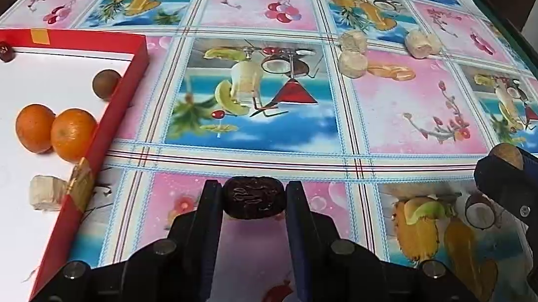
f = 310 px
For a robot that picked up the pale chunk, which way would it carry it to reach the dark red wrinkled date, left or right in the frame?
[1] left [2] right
2
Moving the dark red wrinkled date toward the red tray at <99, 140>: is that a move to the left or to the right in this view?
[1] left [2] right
1
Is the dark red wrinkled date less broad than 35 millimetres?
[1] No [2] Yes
2
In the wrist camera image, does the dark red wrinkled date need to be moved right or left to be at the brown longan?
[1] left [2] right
1
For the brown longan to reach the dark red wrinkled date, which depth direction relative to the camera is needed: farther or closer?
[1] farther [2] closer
2
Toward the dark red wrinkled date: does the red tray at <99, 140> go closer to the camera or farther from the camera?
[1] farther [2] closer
2
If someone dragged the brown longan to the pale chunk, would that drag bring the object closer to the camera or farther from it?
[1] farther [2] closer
2
